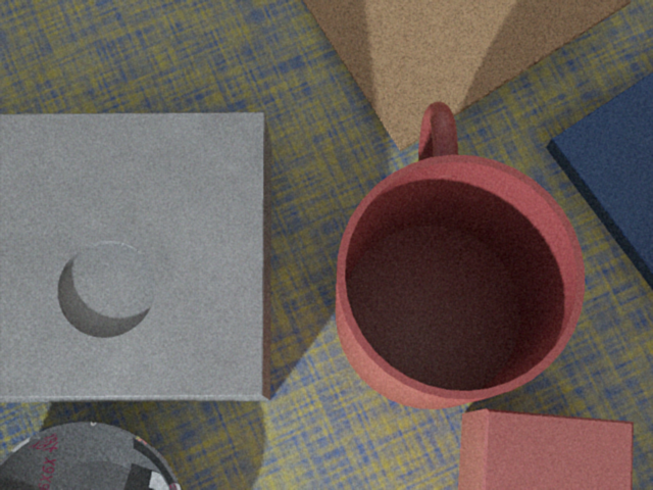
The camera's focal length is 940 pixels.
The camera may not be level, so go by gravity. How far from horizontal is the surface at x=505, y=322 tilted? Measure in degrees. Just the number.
0
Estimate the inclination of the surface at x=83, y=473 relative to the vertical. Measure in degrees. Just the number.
90
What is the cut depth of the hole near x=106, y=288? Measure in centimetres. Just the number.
0.6
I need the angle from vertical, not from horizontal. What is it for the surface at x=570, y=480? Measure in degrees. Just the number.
90
